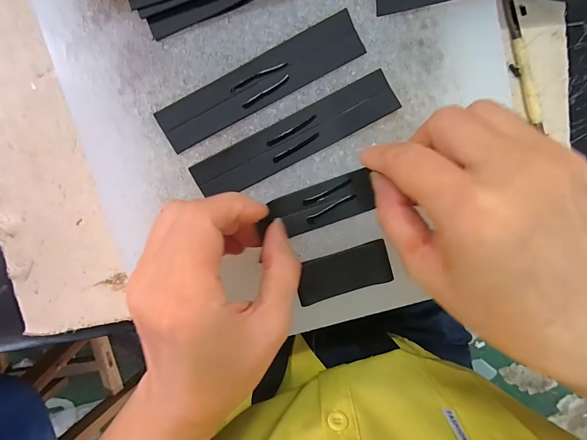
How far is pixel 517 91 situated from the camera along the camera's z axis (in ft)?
0.68

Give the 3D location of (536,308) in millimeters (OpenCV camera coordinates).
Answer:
(88, 32, 113)

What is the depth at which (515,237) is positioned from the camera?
107 millimetres

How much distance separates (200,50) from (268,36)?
40 mm

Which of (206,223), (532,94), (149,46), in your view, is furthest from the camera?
(532,94)

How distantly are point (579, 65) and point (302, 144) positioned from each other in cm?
22.0

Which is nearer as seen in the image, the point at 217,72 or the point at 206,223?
the point at 206,223

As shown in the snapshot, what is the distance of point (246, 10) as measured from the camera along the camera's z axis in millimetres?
180

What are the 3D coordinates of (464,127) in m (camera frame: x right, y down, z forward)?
(0.069, -0.037, 0.126)

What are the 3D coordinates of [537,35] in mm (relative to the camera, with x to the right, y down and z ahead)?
(157, -119, 202)

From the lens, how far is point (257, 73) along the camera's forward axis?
0.600ft

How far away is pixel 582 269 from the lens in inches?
4.42

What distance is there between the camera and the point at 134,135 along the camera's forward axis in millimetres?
187

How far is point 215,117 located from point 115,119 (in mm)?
59

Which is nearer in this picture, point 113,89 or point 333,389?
point 113,89

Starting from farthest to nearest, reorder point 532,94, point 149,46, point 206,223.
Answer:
1. point 532,94
2. point 149,46
3. point 206,223

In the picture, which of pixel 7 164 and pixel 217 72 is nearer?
pixel 217 72

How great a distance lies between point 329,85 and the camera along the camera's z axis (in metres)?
0.19

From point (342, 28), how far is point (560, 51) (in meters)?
0.15

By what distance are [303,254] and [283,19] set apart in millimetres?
139

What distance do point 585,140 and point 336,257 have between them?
8.28 inches

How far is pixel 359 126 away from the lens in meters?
0.19

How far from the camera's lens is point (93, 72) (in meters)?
0.18
